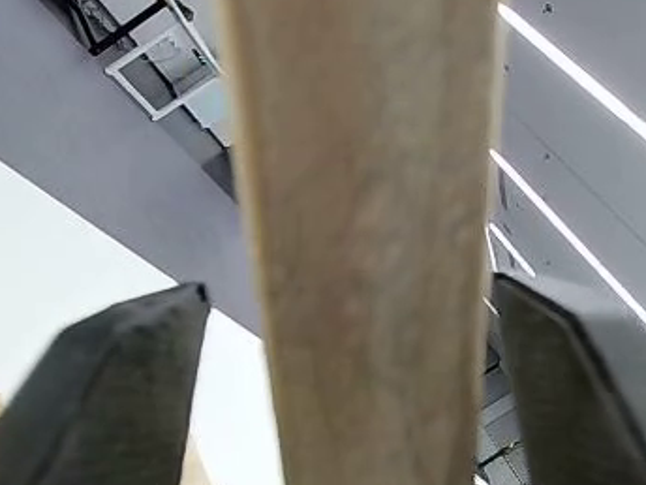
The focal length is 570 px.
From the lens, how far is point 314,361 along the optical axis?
75mm

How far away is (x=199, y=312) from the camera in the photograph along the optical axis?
0.097m

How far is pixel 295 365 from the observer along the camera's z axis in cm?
7.5

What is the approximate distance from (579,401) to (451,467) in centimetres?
2.1

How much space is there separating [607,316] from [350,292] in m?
0.034

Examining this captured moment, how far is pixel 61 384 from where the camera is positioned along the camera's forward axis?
64 mm

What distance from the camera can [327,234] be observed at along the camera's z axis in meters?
0.069

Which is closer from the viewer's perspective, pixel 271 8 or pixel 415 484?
pixel 271 8

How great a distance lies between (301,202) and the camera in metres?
0.068

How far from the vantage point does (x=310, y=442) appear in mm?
79

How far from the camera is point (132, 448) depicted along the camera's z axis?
7.3cm

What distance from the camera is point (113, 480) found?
0.067m

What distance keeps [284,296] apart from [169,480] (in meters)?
0.037

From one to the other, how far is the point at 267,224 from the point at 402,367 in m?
0.027

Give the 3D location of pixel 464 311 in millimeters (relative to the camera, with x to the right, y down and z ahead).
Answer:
(18, 9, 73)

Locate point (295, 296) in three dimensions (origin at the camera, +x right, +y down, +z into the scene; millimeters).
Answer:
(-3, 7, 72)

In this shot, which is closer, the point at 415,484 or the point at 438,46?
the point at 438,46

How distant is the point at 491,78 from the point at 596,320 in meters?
0.035

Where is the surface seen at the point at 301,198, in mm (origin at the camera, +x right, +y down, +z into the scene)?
(-3, -5, 67)
